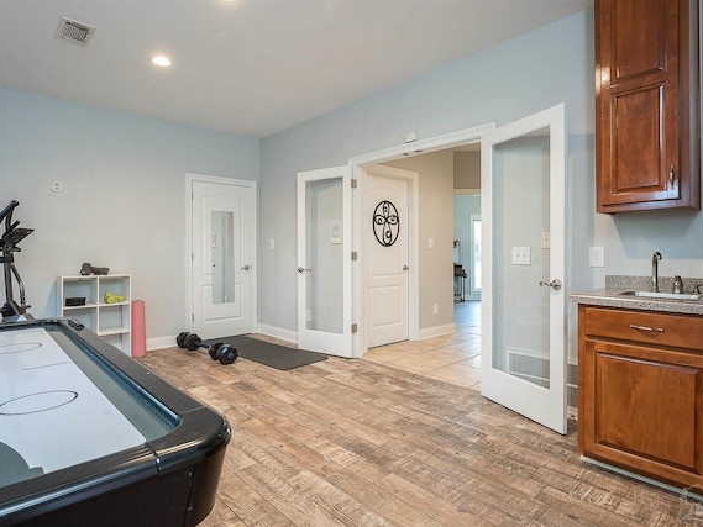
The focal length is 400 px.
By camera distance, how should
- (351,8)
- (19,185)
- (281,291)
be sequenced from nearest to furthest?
(351,8) → (19,185) → (281,291)

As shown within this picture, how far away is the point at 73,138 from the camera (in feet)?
13.8

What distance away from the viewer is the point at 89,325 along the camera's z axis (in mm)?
4307

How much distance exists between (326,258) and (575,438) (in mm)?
2998

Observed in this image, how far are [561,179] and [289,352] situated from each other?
3204mm

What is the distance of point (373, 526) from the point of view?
1622mm

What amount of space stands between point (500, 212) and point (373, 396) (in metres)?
1.69

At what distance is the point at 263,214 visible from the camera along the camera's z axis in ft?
18.2

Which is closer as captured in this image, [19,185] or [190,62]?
[190,62]

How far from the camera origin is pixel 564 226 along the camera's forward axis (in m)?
2.37

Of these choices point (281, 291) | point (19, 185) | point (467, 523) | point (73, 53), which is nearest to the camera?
point (467, 523)

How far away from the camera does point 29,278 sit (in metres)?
3.96

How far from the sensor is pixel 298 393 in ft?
10.5

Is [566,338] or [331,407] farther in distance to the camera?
[331,407]

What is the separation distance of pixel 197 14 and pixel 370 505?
118 inches

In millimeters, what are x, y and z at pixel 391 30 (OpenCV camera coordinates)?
(279, -1642, 2842)

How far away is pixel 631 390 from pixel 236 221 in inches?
185

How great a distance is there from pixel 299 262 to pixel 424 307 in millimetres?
1734

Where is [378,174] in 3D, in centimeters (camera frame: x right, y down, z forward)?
(32, -104, 472)

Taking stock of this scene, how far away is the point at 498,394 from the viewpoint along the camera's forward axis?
9.60 feet

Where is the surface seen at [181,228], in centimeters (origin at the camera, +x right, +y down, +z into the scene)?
(-209, -42, 497)

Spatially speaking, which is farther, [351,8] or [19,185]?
[19,185]

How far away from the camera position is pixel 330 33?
9.47 ft
